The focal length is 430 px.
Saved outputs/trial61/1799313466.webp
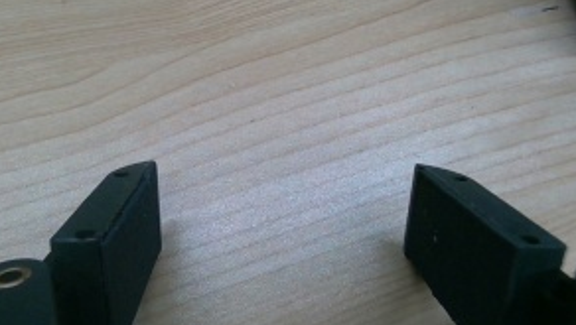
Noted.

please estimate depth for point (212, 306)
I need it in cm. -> It's roughly 10.1 cm from the lens.
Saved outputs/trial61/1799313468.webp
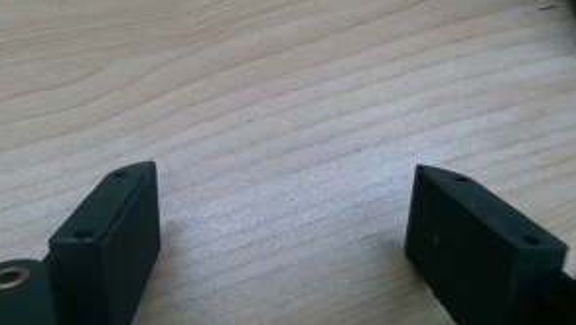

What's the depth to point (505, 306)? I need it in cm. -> Roughly 6.8 cm.
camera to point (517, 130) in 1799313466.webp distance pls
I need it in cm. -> It's roughly 13.5 cm from the lens.
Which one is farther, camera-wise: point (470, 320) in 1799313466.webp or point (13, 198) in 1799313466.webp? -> Point (13, 198) in 1799313466.webp is the more distant one.
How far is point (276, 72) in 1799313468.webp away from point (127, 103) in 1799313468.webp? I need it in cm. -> ~4.8 cm
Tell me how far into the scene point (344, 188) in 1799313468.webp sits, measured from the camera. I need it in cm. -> Roughly 12.0 cm.
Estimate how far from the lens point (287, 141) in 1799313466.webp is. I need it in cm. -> I'd say 12.6 cm.
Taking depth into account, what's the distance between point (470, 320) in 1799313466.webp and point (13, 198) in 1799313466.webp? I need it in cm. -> About 11.3 cm.
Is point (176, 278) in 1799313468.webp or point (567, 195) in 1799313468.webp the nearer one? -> Looks like point (176, 278) in 1799313468.webp.
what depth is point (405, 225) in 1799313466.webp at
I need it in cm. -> Maybe 11.6 cm.
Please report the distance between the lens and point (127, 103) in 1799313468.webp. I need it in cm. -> I'd estimate 12.8 cm.
